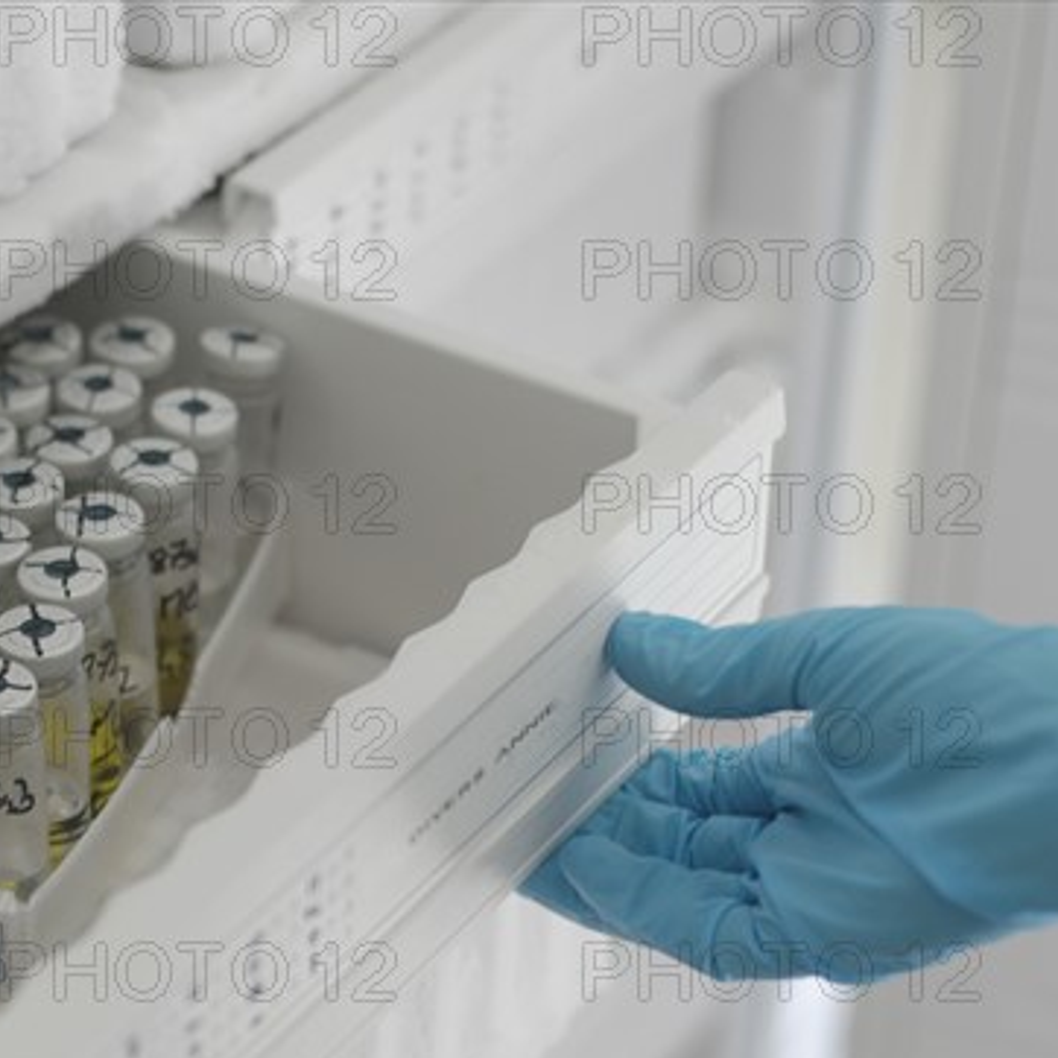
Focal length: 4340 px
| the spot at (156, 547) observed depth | 115.5 centimetres |
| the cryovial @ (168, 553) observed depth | 115.9 centimetres |
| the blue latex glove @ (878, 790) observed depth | 104.9 centimetres |
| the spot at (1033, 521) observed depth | 151.5 centimetres |
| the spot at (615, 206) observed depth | 151.0 centimetres |
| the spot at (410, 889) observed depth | 101.7 centimetres |
